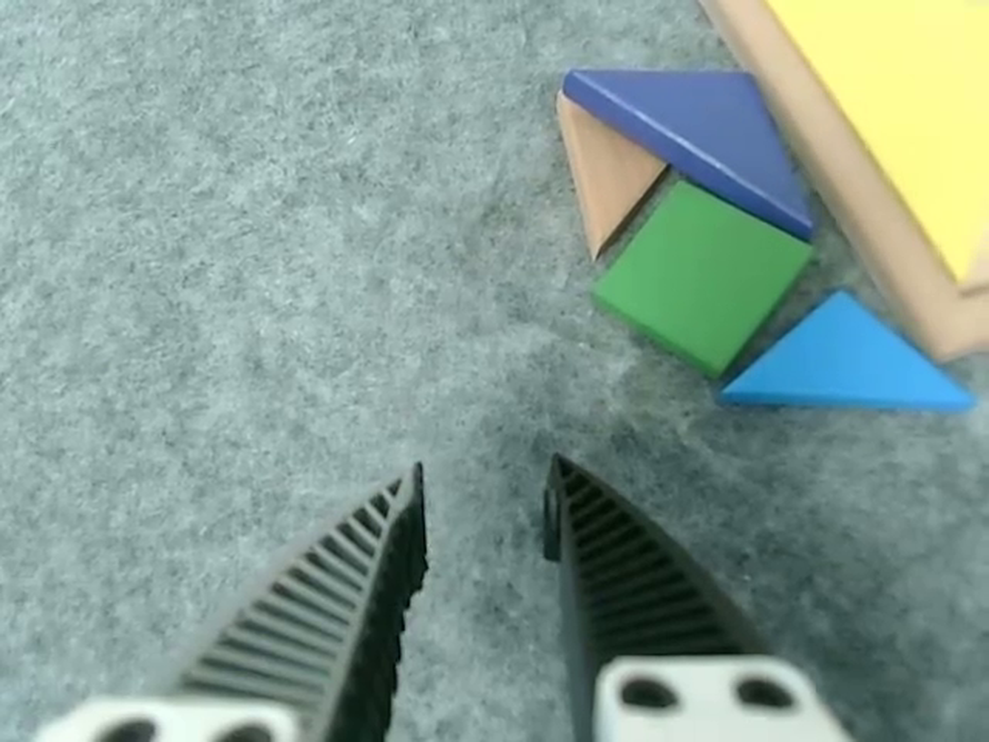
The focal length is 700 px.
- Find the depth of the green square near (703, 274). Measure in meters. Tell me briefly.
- The camera sees the green square near (703, 274) at a depth of 0.148 m.
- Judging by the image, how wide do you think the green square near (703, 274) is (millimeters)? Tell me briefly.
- To fit around the green square near (703, 274), the fingers should spread 33 mm.
